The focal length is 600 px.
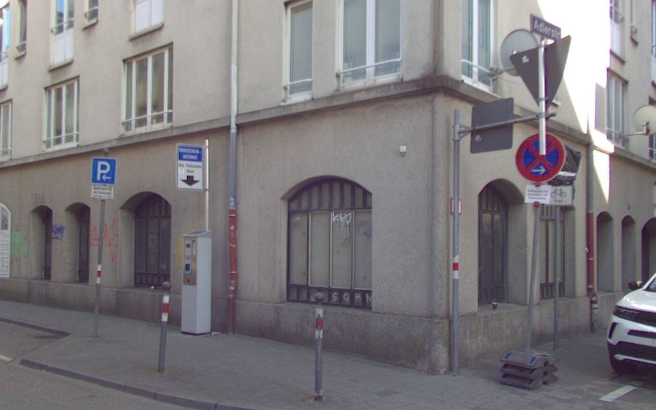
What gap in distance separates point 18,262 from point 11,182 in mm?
2079

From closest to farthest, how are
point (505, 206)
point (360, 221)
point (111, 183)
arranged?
point (360, 221)
point (111, 183)
point (505, 206)

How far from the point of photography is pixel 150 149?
11.5m

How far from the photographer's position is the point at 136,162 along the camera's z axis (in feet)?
38.5

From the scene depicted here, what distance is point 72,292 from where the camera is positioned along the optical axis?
1293 centimetres

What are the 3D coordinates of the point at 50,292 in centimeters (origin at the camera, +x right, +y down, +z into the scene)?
(-650, 200, 1350)

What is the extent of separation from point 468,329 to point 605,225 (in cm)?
687

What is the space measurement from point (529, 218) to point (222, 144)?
5136 millimetres

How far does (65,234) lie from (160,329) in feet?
14.8

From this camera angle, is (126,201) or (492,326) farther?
(126,201)

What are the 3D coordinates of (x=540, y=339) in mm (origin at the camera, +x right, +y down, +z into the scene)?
(3334, 2070, 9760)

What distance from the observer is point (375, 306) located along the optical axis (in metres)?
8.19

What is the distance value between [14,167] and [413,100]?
37.0 feet

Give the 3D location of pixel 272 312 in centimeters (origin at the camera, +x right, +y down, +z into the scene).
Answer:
(-88, 162, 928)

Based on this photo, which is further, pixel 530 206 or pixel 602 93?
pixel 602 93

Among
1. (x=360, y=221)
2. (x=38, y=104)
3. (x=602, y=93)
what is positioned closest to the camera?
(x=360, y=221)

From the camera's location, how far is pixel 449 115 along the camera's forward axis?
7.96m

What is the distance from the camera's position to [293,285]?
9.31 meters

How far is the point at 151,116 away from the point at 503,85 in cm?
643

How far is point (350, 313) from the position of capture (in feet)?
27.5

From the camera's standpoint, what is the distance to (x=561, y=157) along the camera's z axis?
7.22m

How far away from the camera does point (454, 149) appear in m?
7.94
